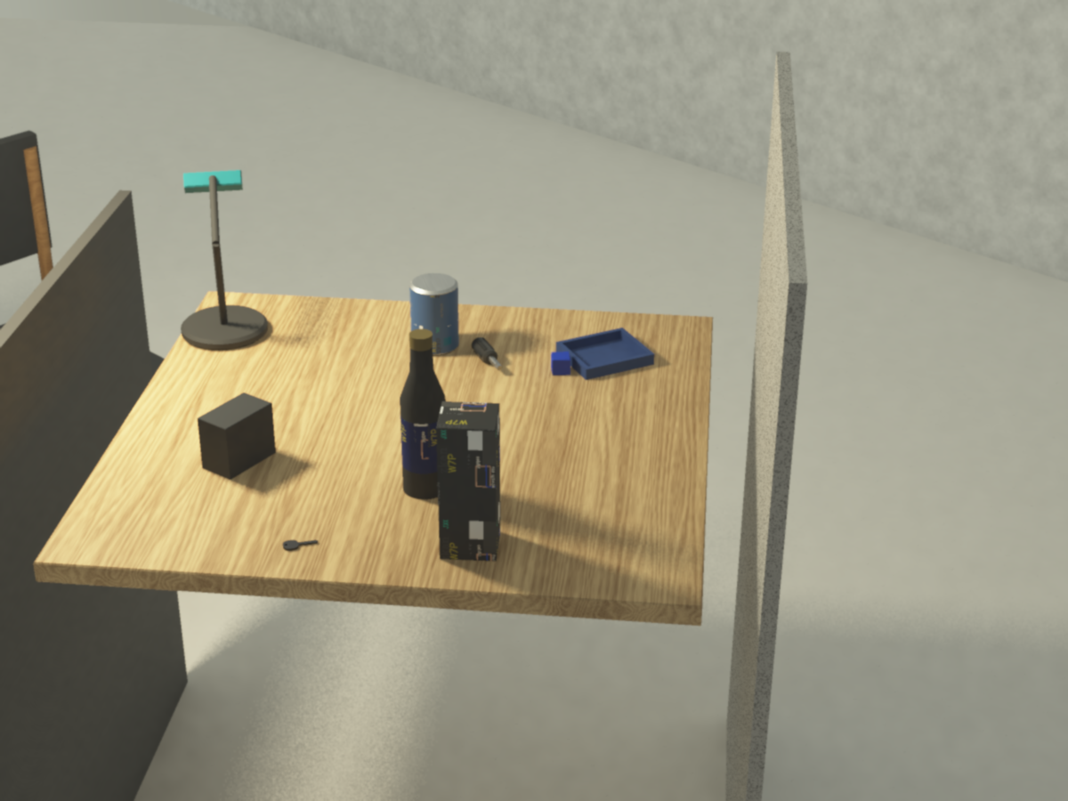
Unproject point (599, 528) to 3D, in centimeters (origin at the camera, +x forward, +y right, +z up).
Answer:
(223.2, 8.5, -16.5)

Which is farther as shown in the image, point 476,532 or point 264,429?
point 264,429

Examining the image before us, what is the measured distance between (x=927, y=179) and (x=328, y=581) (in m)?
3.394

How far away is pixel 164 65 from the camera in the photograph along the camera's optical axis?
6.578m

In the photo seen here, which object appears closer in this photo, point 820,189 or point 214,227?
point 214,227

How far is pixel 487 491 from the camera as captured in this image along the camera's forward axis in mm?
2115

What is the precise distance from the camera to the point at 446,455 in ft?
6.867

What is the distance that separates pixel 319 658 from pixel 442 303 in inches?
40.03

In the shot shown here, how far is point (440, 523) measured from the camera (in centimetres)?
214.1

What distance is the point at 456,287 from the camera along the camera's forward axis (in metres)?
2.625

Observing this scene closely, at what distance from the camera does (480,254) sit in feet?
16.533

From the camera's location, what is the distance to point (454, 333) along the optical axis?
2.652 meters

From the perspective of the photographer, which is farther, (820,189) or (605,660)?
(820,189)

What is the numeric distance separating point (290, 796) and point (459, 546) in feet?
3.410

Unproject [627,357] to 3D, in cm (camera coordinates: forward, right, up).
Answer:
(264.9, 14.3, 6.6)

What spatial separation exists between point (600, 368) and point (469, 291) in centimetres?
225.5

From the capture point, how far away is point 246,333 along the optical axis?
8.797ft
